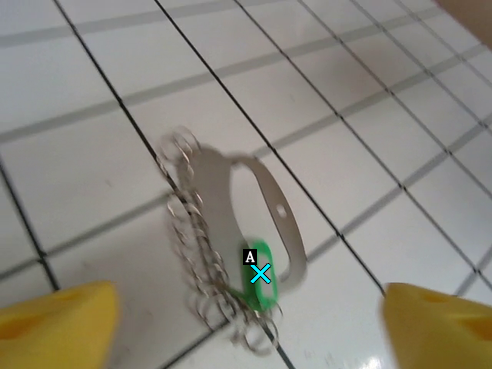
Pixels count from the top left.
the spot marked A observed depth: 21.7 cm
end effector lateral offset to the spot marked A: 0.9 cm right
